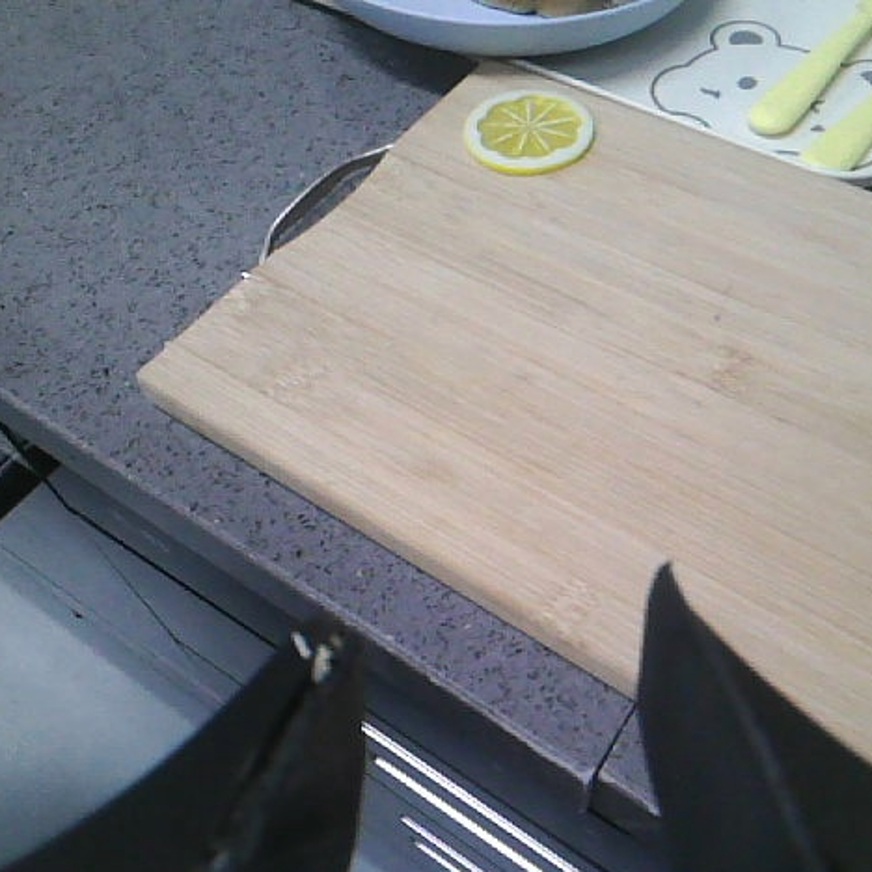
jaws-to-plate at (513,32) translation: 1.1 centimetres to the right, then 9.1 centimetres up, then 36.6 centimetres forward.
